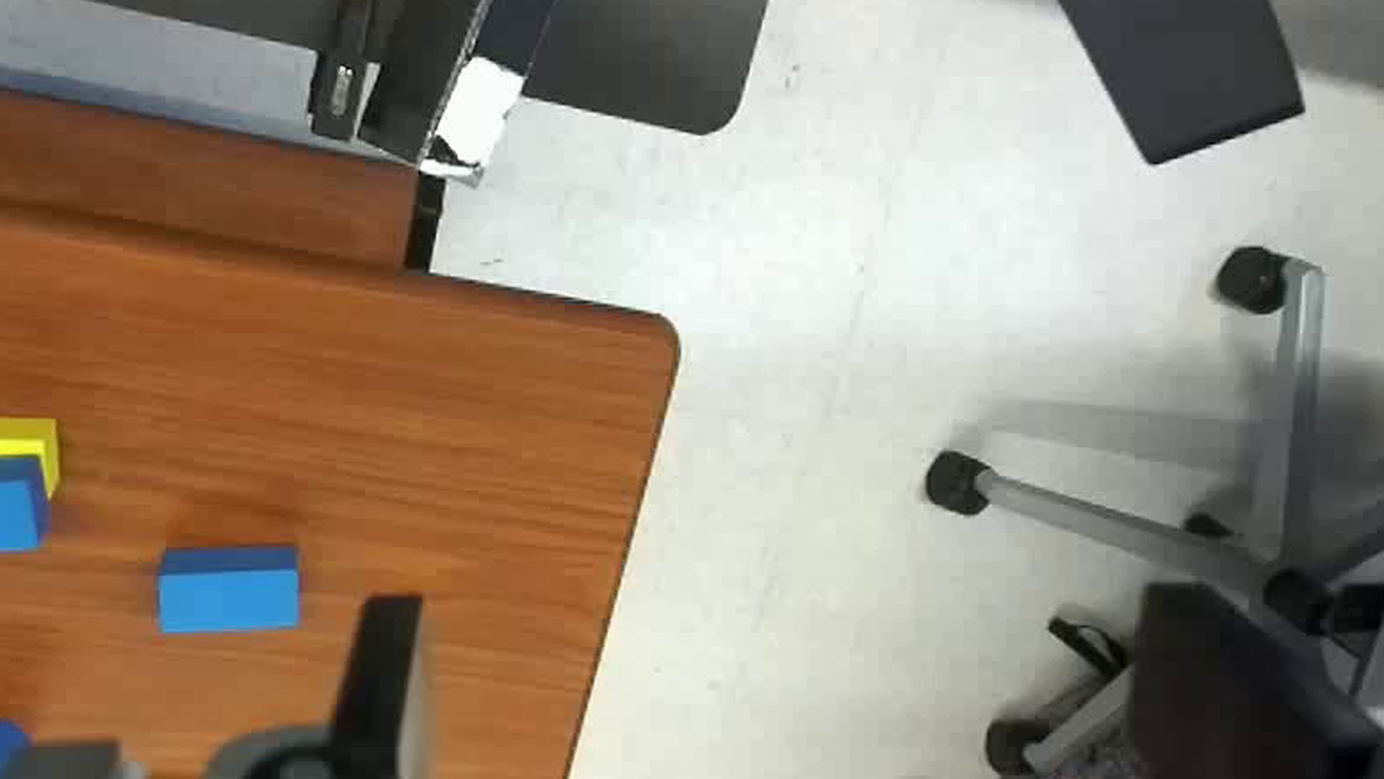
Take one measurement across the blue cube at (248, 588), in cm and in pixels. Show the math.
Real size ~ 5.8 cm
Edges: (160, 592), (298, 587)
Apparent size = sqrt((298 - 160)**2 + (592 - 587)**2) = 138 px
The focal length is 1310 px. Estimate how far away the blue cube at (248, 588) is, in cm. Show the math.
Distance from the camera = focal length * real size / apparent size = 1310 * 5.8 / 138 = 55.1 cm
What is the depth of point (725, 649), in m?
1.54
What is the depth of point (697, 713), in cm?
156.8
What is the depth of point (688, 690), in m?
1.55
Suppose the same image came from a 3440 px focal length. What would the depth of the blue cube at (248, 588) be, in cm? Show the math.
Distance from the camera = focal length * real size / apparent size = 3440 * 5.8 / 138 = 144.6 cm
